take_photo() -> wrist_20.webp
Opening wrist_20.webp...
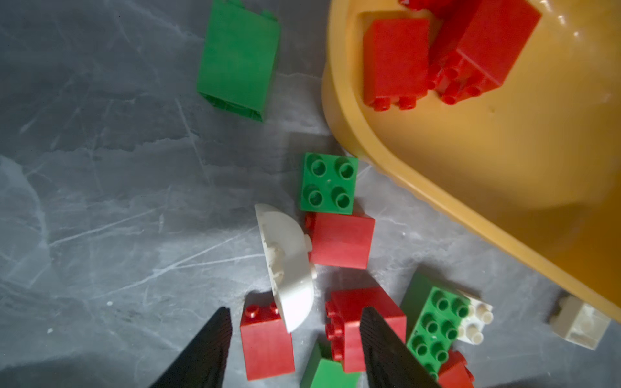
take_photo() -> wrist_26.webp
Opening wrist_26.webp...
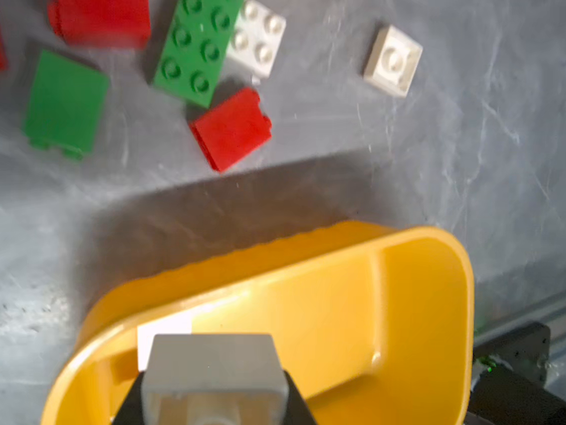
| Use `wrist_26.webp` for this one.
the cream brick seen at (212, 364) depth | 75 millimeters. |
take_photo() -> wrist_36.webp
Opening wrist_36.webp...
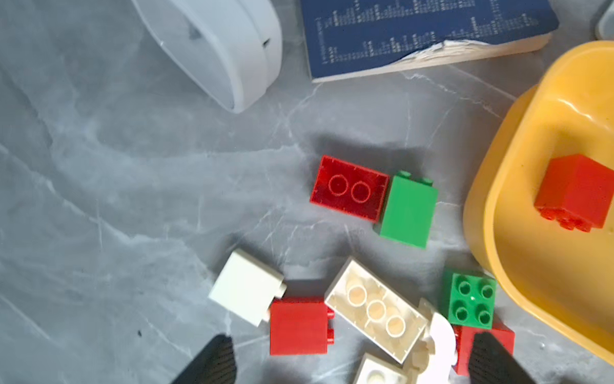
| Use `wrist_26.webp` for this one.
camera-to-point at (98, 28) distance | 134 millimeters. |
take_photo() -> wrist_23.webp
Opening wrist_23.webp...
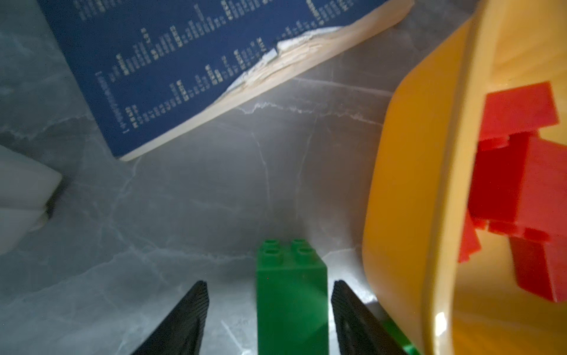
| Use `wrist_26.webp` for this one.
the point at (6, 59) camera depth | 139 millimeters. |
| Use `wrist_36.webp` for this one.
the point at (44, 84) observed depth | 272 millimeters. |
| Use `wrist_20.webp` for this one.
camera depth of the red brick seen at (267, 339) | 138 millimeters. |
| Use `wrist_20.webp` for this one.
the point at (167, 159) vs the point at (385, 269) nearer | The point at (167, 159). |
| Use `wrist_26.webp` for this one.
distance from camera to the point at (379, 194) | 268 millimeters. |
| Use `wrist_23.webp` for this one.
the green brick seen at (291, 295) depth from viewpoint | 86 millimeters. |
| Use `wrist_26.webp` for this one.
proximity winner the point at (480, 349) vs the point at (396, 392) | The point at (396, 392). |
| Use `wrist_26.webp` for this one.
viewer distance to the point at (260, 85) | 207 millimeters. |
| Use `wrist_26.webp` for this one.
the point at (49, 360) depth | 174 millimeters. |
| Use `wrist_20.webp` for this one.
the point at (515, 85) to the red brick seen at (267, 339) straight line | 230 millimeters. |
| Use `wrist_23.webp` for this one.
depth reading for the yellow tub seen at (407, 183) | 79 millimeters. |
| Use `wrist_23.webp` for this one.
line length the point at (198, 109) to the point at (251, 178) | 45 millimeters. |
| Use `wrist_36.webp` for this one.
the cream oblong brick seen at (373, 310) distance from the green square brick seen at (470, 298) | 67 millimeters. |
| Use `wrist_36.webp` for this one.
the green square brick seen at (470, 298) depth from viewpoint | 229 millimeters. |
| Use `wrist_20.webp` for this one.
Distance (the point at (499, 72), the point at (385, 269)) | 125 millimeters. |
